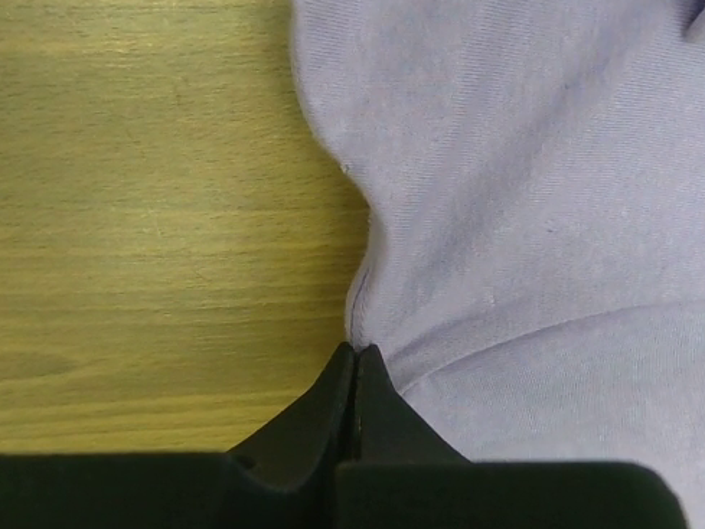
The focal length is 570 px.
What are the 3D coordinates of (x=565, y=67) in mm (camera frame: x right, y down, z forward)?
(49, -45, 128)

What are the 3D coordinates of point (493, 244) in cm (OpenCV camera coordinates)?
(3.6, -0.5, 14.3)

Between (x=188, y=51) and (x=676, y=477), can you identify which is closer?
(x=188, y=51)

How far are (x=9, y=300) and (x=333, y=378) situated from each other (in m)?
0.095

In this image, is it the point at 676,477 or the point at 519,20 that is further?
the point at 676,477

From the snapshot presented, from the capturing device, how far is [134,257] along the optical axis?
150 millimetres

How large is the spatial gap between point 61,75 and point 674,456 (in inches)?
8.20

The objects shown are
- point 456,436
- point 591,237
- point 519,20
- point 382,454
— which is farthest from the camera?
point 456,436

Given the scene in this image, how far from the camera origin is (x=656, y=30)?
0.125 metres

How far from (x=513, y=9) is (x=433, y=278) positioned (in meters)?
0.065

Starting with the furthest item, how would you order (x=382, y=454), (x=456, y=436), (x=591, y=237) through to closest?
(x=456, y=436) → (x=591, y=237) → (x=382, y=454)

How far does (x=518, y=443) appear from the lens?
172 mm

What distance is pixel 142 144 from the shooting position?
139 millimetres

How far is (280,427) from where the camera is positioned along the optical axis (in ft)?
0.298

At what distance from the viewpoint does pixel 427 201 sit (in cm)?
13.8

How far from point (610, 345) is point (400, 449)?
104 millimetres

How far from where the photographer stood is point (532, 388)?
16.3 cm

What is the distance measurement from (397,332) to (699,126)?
0.301 ft

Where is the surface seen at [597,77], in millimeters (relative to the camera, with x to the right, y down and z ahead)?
(57, -43, 129)

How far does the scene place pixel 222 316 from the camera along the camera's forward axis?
157 mm

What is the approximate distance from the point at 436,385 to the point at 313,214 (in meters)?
0.060

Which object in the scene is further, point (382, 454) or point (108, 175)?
point (108, 175)

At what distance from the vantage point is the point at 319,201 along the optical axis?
0.146 meters
